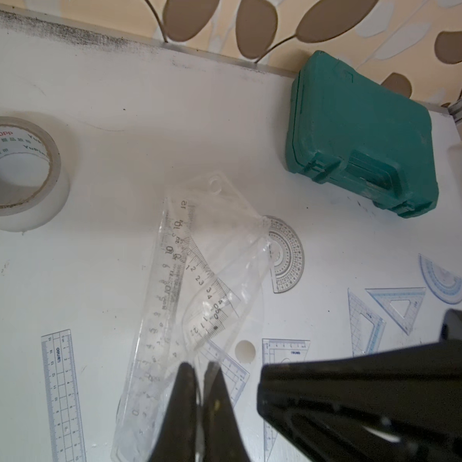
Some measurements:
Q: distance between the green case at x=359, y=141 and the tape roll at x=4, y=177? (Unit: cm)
45.8cm

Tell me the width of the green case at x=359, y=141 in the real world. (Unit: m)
0.244m

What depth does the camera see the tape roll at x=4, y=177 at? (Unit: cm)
28.2cm

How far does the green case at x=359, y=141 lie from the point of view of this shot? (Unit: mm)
373mm

